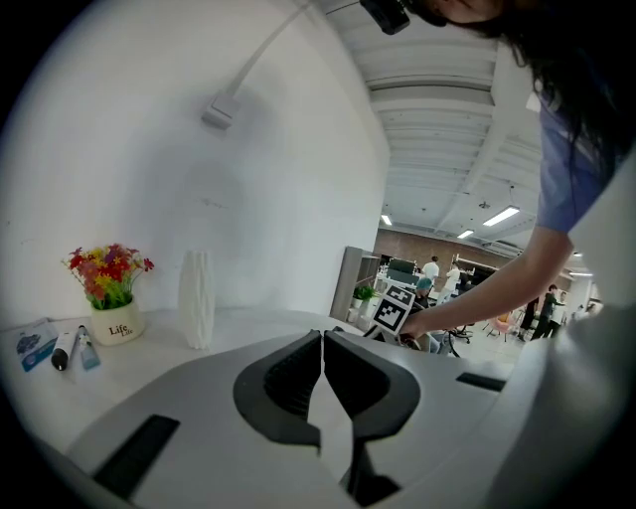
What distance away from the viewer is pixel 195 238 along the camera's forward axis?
33.9 cm

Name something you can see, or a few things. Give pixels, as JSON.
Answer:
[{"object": "cream pot", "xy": [115, 325]}]

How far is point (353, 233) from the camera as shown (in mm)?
1229

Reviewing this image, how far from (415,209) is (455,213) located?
1.040 metres

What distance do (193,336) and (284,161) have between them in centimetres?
61.6

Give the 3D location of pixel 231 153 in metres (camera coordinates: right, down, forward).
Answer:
(-0.261, -0.307, 0.351)

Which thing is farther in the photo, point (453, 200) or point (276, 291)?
point (453, 200)

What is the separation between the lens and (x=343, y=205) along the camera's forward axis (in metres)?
0.973

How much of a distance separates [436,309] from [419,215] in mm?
4682

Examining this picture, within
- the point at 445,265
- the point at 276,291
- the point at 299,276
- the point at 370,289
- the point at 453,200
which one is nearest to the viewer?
the point at 276,291

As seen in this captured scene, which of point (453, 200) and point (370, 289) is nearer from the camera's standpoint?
point (370, 289)

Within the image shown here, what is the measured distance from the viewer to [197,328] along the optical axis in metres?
0.230

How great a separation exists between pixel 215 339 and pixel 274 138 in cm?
65.1

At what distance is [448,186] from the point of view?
205.7 cm

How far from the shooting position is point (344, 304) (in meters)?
1.155

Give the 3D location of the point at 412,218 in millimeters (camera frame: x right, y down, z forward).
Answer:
(2912, -1244, 4193)

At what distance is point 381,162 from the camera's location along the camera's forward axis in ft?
4.851

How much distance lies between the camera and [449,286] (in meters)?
3.071
